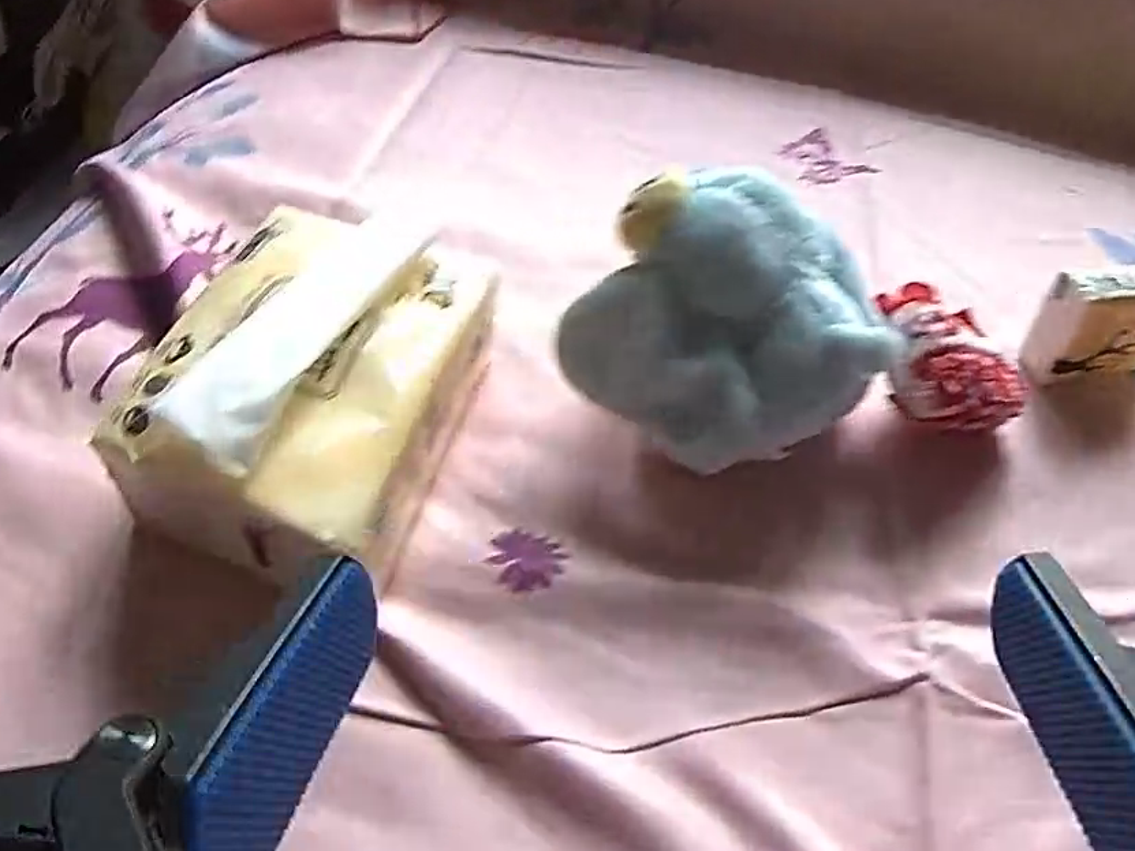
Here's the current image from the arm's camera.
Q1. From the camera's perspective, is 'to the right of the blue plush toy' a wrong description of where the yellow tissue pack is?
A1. yes

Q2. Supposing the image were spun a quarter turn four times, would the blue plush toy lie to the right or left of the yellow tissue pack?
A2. right

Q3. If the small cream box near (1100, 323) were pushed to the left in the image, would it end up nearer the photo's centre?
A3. yes

